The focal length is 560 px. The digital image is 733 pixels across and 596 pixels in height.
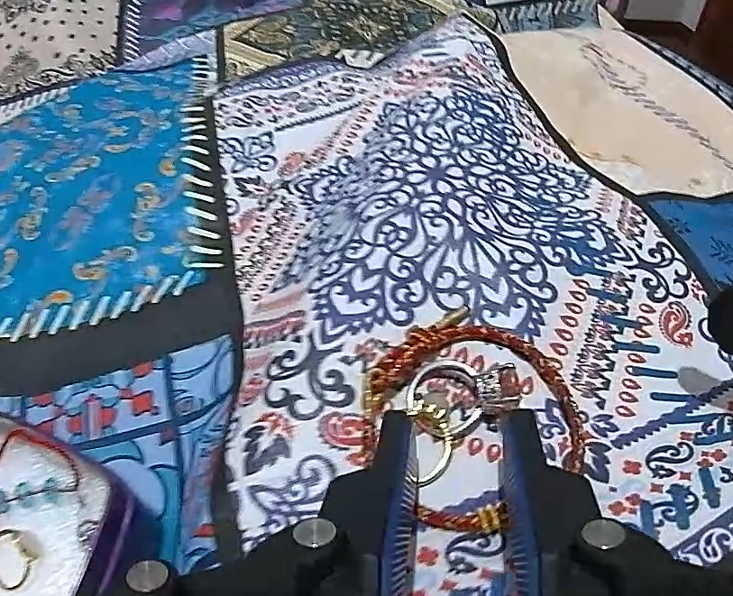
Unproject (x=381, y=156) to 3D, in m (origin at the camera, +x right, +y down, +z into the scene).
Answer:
(0.005, -0.055, 0.210)

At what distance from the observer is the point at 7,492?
0.463 ft

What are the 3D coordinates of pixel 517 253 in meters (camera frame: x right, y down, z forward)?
(0.048, -0.014, 0.173)

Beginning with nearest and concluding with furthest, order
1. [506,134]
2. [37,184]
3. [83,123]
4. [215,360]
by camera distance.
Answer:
[215,360] → [506,134] → [37,184] → [83,123]

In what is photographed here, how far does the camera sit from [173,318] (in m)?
0.213

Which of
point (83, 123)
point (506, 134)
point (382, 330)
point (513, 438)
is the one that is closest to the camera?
point (513, 438)

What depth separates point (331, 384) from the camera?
0.150m

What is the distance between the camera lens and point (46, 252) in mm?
232

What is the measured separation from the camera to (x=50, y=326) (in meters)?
0.212

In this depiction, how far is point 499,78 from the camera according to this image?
26.1 centimetres

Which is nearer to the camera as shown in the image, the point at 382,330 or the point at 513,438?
the point at 513,438

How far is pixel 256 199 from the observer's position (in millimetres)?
255

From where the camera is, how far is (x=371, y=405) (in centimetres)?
14.6

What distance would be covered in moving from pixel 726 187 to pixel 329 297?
0.207 m

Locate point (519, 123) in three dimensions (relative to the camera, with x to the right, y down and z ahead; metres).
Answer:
(0.067, -0.079, 0.235)

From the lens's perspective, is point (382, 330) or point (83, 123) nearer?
point (382, 330)

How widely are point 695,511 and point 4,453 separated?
20.4 cm

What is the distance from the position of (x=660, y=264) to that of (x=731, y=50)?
208.5 centimetres

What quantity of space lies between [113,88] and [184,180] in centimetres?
17.1

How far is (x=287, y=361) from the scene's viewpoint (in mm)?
156

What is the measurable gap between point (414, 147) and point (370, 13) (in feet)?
0.967

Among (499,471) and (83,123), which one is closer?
(499,471)
